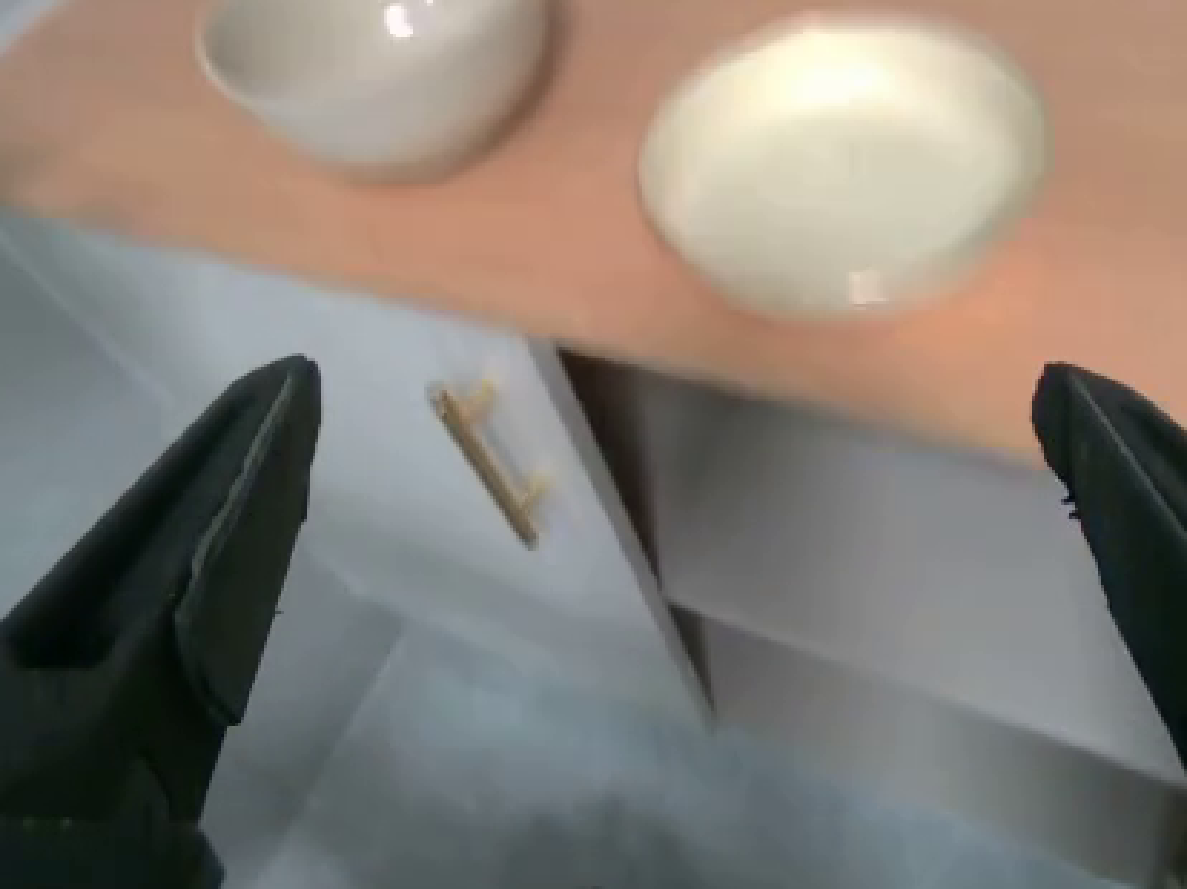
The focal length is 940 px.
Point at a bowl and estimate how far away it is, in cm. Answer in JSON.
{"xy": [377, 27], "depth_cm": 43.8}
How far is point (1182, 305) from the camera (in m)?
0.270
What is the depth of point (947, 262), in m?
0.292
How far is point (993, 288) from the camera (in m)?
0.290
